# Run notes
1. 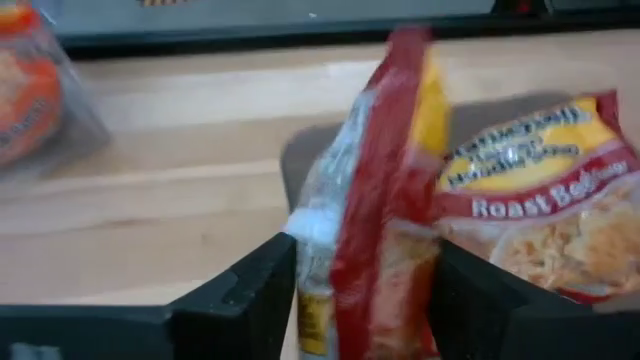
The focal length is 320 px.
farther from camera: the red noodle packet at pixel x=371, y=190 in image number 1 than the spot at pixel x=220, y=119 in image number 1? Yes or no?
No
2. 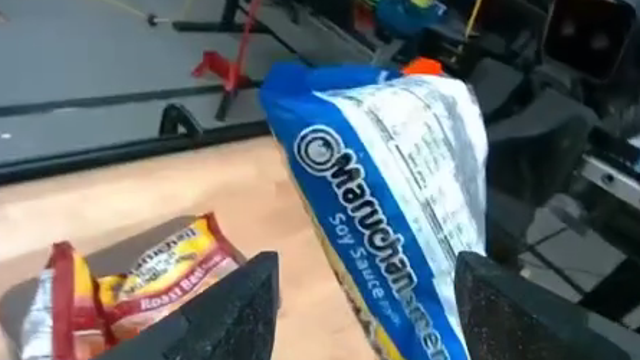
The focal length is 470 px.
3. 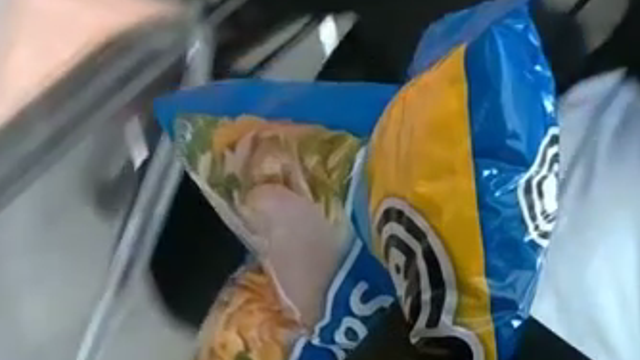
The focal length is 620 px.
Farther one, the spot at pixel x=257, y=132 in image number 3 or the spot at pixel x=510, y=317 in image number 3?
The spot at pixel x=257, y=132 in image number 3
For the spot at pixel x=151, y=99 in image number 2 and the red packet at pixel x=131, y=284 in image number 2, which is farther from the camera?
The spot at pixel x=151, y=99 in image number 2
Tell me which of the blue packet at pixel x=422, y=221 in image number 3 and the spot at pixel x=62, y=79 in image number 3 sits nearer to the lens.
The blue packet at pixel x=422, y=221 in image number 3
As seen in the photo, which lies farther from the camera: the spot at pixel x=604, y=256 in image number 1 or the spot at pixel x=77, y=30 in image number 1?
The spot at pixel x=77, y=30 in image number 1
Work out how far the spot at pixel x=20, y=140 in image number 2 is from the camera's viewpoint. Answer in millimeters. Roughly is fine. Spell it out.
One thousand seven hundred twenty-three millimetres
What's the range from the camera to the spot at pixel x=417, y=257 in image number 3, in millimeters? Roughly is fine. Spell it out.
Eighty millimetres
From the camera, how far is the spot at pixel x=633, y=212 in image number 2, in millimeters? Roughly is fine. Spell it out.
Two hundred twenty-four millimetres
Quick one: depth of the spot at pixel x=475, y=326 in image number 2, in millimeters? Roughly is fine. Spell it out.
Ninety-three millimetres
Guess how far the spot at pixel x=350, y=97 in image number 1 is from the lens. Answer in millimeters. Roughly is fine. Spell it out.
Three hundred thirteen millimetres
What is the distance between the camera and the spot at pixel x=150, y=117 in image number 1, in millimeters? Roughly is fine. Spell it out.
Two hundred eighty-eight millimetres
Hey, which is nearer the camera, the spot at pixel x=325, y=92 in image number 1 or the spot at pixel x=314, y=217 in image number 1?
The spot at pixel x=314, y=217 in image number 1
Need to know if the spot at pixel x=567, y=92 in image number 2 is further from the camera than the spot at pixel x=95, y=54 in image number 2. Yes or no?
No
